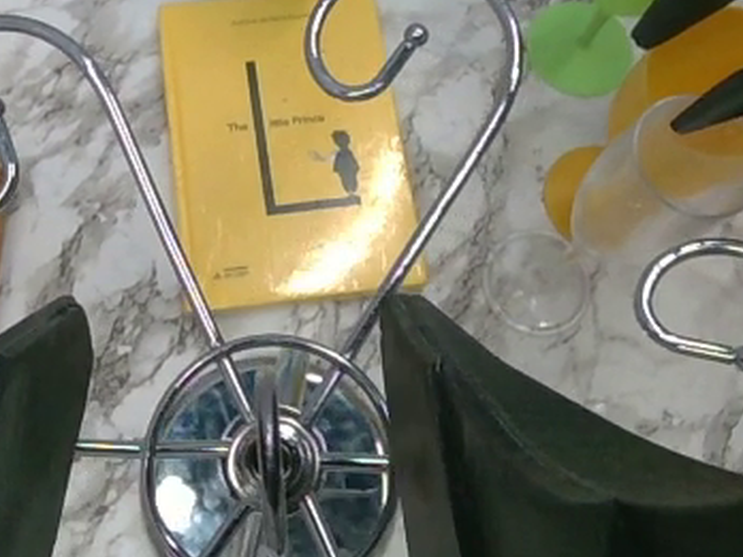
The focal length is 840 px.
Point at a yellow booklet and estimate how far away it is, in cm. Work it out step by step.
Location: (293, 176)
Opposite edges: (174, 158), (399, 134)
Size in pixels = sqrt((399 - 174)^2 + (158 - 134)^2) = 226 px
True size ≈ 14.6 cm
Distance = focal length * true size / size in pixels = 840 * 14.6 / 226 = 54.3 cm
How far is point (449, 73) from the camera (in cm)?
57.5
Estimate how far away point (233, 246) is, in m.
0.52
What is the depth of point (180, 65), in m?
0.56
